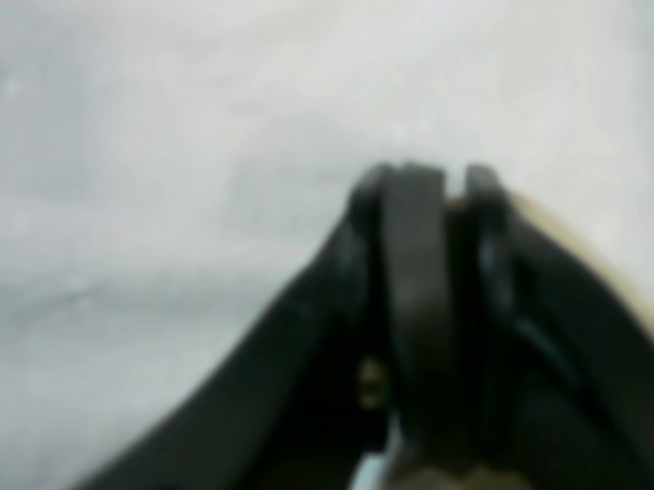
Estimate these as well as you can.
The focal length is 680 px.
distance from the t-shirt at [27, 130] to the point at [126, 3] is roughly 29 millimeters
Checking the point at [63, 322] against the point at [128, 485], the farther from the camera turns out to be the point at [63, 322].
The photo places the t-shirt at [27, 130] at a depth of 133 millimeters.
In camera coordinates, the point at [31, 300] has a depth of 124 millimeters.
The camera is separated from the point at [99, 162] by 128 millimeters.
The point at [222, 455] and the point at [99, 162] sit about 76 millimeters from each other.
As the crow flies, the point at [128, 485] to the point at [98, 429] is 60 millimeters.
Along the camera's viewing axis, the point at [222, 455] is 66 millimeters out.
